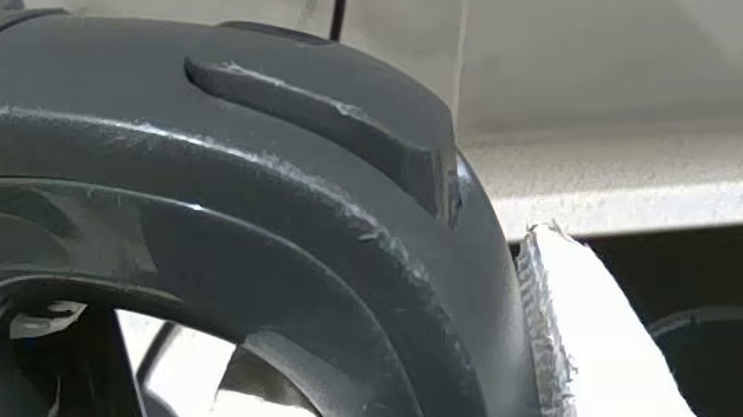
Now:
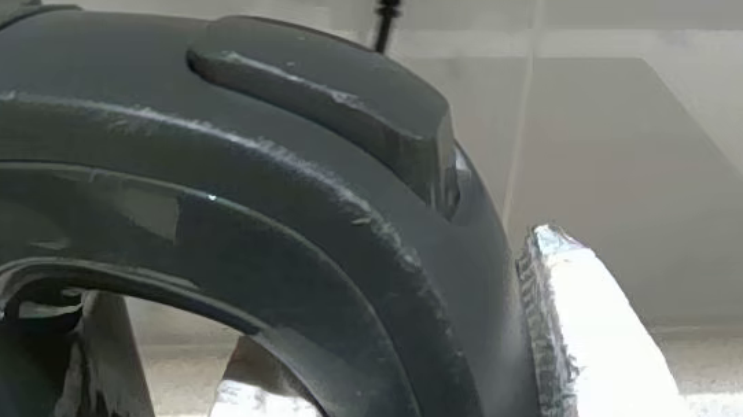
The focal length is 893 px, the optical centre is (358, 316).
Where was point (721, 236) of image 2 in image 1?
[655, 37]
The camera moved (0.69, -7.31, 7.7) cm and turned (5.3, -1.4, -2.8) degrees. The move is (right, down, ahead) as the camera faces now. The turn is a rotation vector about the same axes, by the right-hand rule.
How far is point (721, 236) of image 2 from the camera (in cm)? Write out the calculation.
Same point in image 1: (655, 37)
Lens distortion: small
Corrected for the turn = (655, 37) rotated by (-5.3, 1.4, 2.8) degrees = (683, 138)
Parallax in y = 138 - 236 = -98 px
Pixels from centre = 138 - 316 = -178 px
Depth = (focal length × move down - pixels from centre × move ahead) / parallax = (893 × (-7.31) - (-178) × 7.7) / (-98) = (-6527.83 - (-1370.6)) / (-98) = -5157.23 / (-98) = 52.6 cm
